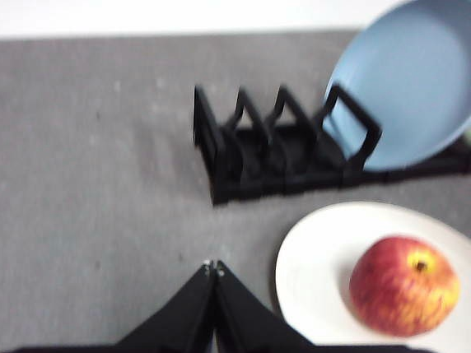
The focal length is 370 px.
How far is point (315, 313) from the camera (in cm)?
30.9
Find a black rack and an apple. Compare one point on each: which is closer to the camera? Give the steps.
Black rack: at (241, 176), depth ≈ 39.3 cm
Apple: at (403, 287), depth ≈ 26.1 cm
Comparison: 26.1 < 39.3
Answer: apple
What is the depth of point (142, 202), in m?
0.392
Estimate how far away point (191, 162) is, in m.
0.444
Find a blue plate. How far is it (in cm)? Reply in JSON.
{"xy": [406, 67], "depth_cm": 42.5}
